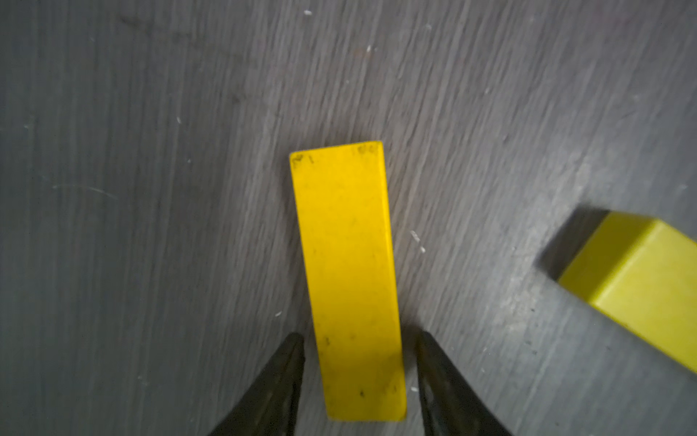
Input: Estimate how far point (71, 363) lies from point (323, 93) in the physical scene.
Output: 6.2 inches
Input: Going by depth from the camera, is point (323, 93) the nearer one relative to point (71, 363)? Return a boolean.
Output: true
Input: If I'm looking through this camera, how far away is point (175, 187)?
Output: 3.7 inches
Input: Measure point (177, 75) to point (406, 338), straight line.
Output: 4.9 inches
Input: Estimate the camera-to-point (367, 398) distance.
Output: 3.3 inches
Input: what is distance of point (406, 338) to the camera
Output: 3.6 inches
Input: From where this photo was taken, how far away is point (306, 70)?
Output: 3.2 inches
